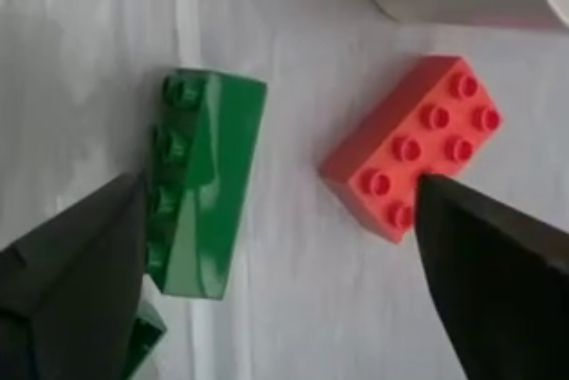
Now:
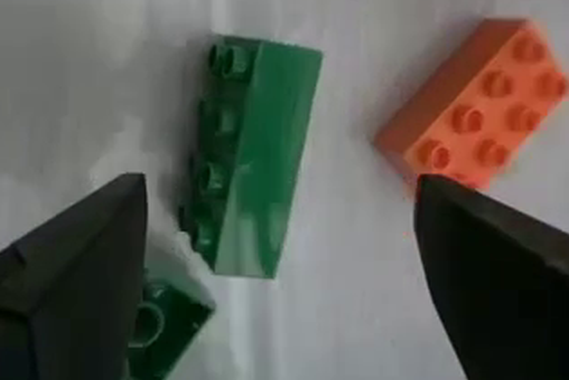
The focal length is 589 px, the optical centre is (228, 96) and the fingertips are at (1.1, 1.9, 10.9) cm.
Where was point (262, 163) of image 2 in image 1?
[209, 187]
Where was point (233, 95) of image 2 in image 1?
[184, 122]
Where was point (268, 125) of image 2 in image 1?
[215, 151]
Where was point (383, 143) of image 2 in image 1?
[329, 172]
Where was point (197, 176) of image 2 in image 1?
[150, 201]
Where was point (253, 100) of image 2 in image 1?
[202, 127]
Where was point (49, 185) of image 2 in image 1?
[6, 211]
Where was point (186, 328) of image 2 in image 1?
[137, 349]
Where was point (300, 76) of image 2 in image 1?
[246, 105]
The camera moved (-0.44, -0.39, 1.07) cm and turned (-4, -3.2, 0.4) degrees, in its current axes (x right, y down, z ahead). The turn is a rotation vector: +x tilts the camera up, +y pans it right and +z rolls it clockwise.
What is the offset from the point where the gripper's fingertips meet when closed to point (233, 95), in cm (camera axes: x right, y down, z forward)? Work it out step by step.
Match in image 1: (184, 122)
Lens distortion: small
Without the rotation = (184, 122) rotated by (4, 3.2, -0.4) degrees = (217, 81)
Shift in x = 217 - 233 = -16 px
Pixels from centre = 217 - 228 = -11 px
Depth = (focal length * move right - pixels from centre * move ahead) / shift = (589 * (-0.44) - (-11) * 1.07) / (-16) = (-259.16 - (-11.77)) / (-16) = -247.39 / (-16) = 15.5 cm
Right of the camera = (x - centre x) * depth / focal length = (233 - 228) * 15.5 / 589 = 0.1 cm
Down from the camera = (y - centre y) * depth / focal length = (95 - 96) * 15.5 / 589 = 0.0 cm
From the fingertips = (right, down, depth) - fingertips = (0.1, 0.0, 15.5) - (1.1, 1.9, 10.9) = (-1.0, -1.9, 4.6) cm
Between the fingers? no
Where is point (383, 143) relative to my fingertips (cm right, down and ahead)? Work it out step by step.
Match in image 1: (329, 172)
Lens distortion: small
Without the rotation = (329, 172) rotated by (4, 3.2, -0.4) degrees = (363, 130)
Shift in x = 363 - 383 = -20 px
Pixels from centre = 363 - 228 = 135 px
Depth = (focal length * move right - pixels from centre * move ahead) / shift = (589 * (-0.44) - 135 * 1.07) / (-20) = (-259.16 - 144.45) / (-20) = -403.61 / (-20) = 20.2 cm
Right of the camera = (x - centre x) * depth / focal length = (383 - 228) * 20.2 / 589 = 5.3 cm
Down from the camera = (y - centre y) * depth / focal length = (143 - 96) * 20.2 / 589 = 1.6 cm
From the fingertips = (right, down, depth) - fingertips = (5.3, 1.6, 20.2) - (1.1, 1.9, 10.9) = (4.2, -0.3, 9.3) cm
Between the fingers? no
